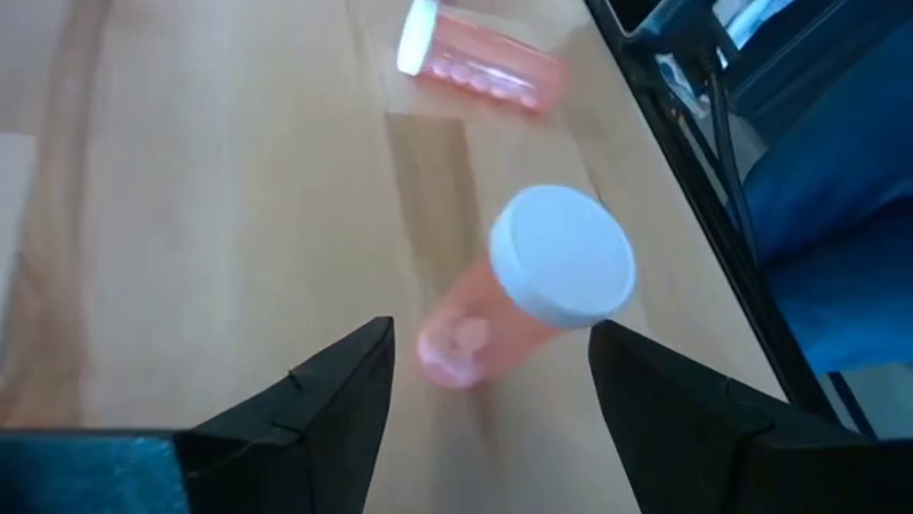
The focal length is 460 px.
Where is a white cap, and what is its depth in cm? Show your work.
Pixel: (559, 247)
Edge pixels: (513, 301), (608, 214)
Apparent size = sqrt((608 - 513)**2 + (301 - 214)**2) = 129 px
Real size ~ 2.4 cm
Depth = focal length * real size / apparent size = 460 * 2.4 / 129 = 8.6 cm
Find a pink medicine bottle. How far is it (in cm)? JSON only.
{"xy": [549, 283], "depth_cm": 7.8}
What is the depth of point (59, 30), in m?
0.139
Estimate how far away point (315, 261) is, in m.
0.137
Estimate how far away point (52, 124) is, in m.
0.126
